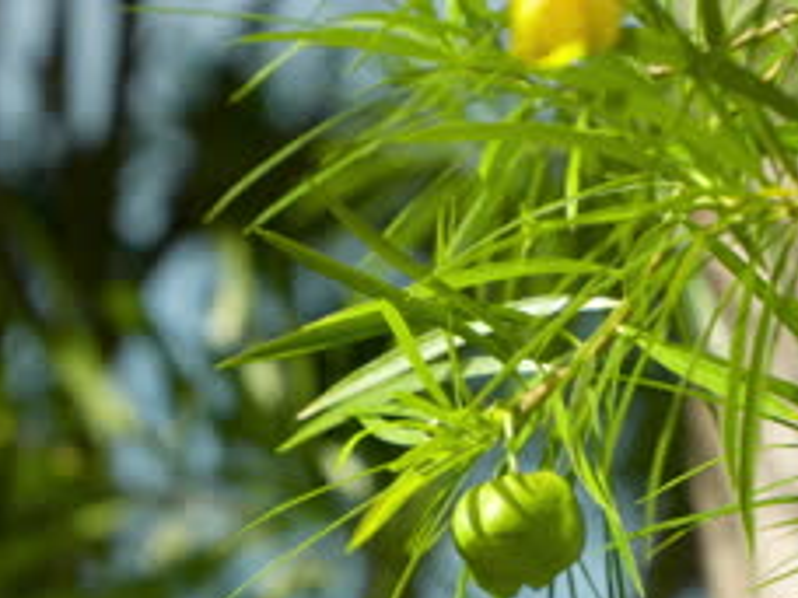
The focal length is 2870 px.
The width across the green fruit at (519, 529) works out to 3.5 cm.
